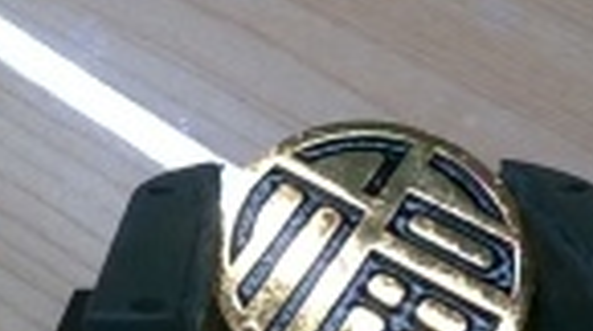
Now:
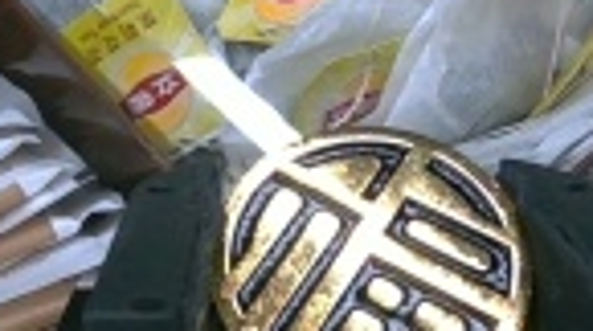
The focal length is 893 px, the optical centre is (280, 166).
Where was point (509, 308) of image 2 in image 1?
moved
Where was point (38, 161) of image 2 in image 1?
out of view
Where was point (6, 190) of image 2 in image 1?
out of view
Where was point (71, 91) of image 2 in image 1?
out of view
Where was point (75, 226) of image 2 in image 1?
out of view
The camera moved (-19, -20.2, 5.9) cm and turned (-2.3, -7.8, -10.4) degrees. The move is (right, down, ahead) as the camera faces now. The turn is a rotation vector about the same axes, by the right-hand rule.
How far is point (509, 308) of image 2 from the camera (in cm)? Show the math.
In image 1: it moved, so can't triangulate
Depth ≈ 8.5 cm
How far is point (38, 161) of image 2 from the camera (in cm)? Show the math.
In image 1: out of view, so can't triangulate
Depth ≈ 15.6 cm
